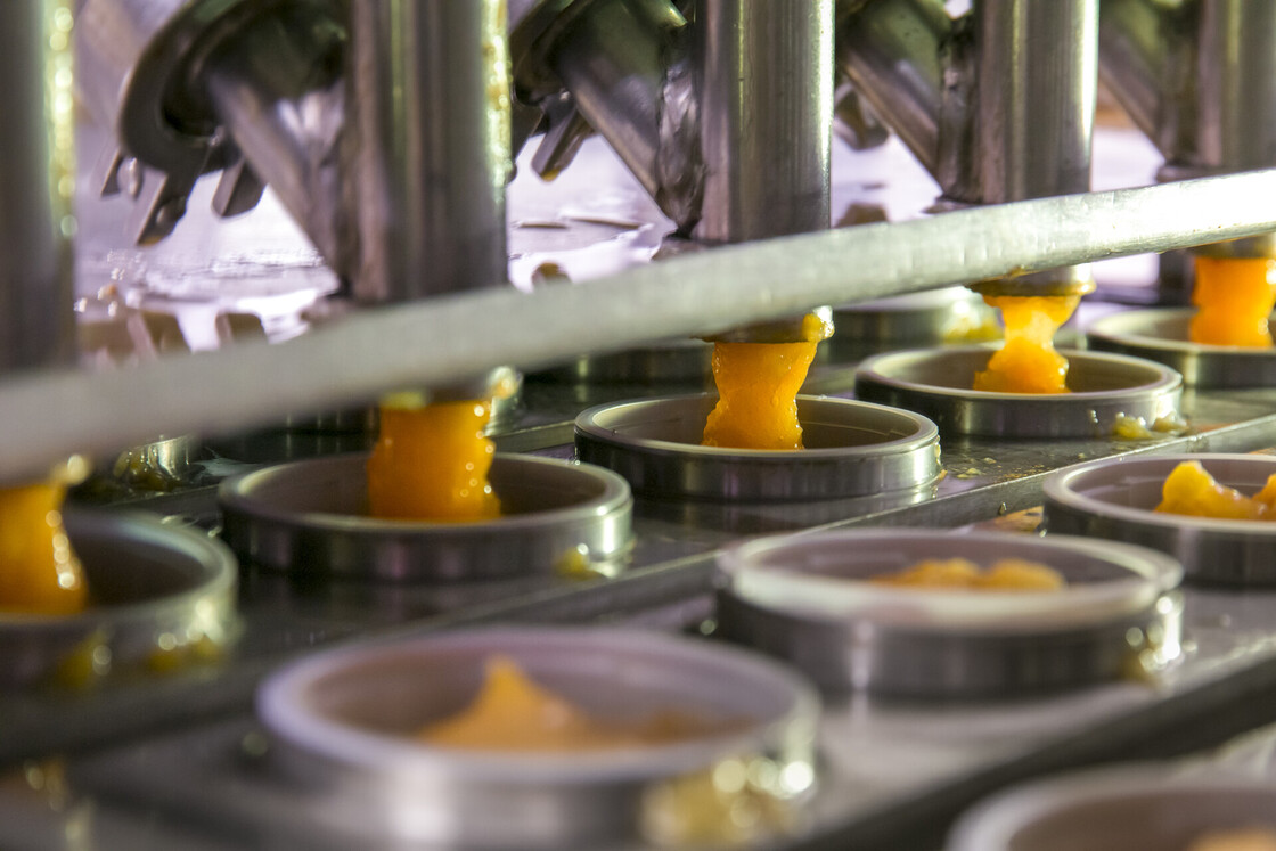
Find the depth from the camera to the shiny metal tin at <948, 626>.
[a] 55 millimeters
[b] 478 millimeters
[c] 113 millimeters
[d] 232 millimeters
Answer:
[b] 478 millimeters
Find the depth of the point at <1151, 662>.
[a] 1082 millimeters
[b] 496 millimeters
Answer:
[b] 496 millimeters
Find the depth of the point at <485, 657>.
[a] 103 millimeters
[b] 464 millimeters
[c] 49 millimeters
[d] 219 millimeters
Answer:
[b] 464 millimeters
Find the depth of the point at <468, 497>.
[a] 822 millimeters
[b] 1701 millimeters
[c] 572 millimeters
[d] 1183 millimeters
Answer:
[c] 572 millimeters
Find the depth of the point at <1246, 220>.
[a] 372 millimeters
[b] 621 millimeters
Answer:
[b] 621 millimeters
